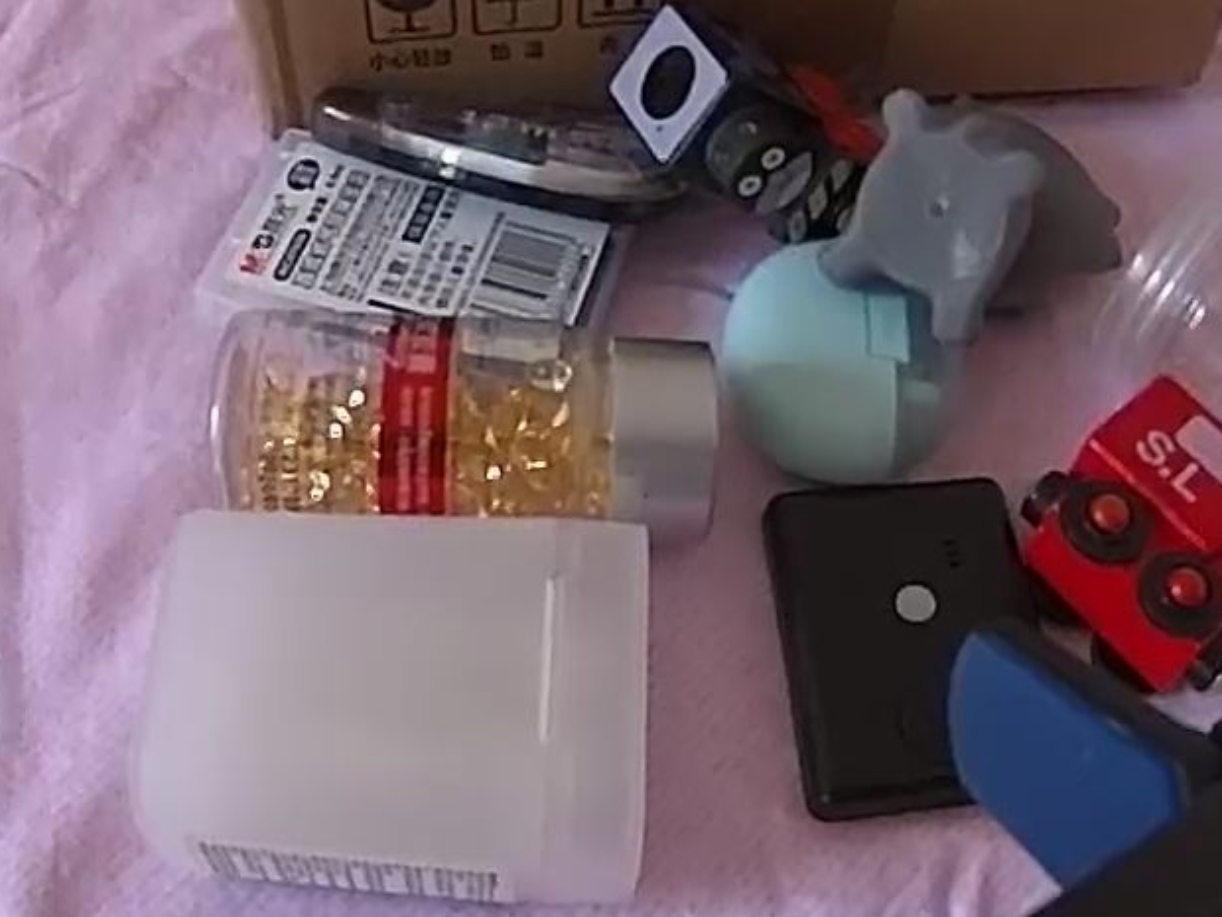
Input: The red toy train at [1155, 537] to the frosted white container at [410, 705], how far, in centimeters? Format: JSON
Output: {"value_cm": 14.6}
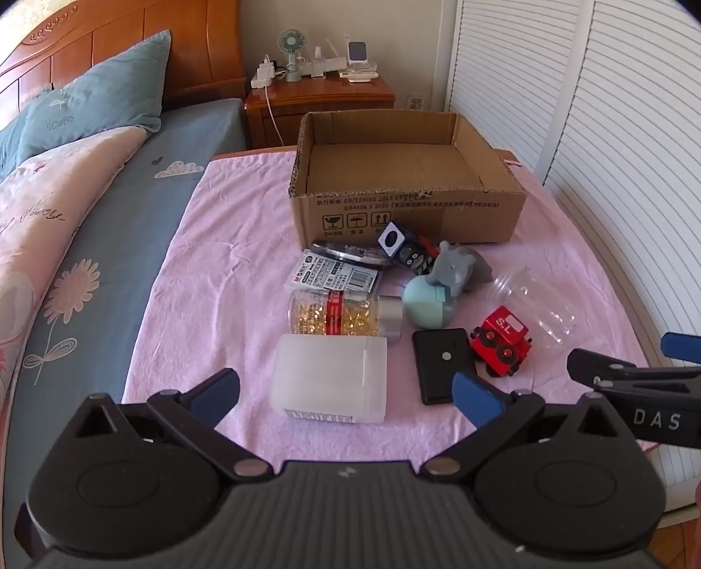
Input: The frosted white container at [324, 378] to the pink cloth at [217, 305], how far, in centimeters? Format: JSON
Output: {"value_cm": 15.4}
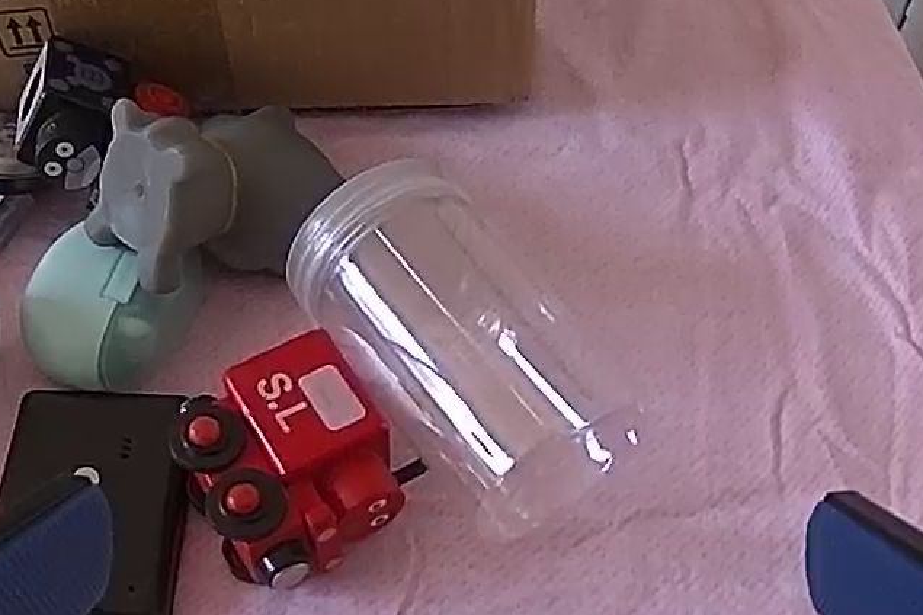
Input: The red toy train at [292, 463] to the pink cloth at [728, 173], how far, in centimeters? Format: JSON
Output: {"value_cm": 17.6}
